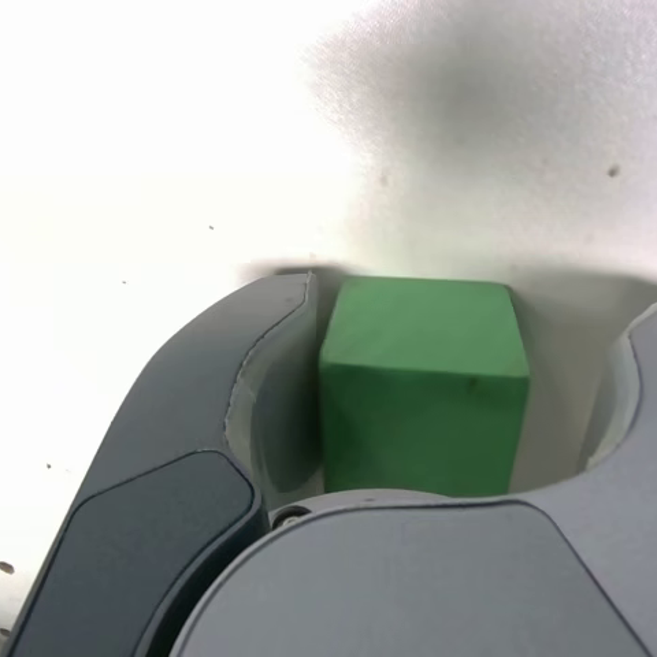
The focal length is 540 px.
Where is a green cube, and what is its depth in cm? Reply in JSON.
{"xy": [427, 368], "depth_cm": 10.3}
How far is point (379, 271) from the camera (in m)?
0.14
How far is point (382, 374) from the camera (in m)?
0.10
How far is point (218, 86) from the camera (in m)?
0.12
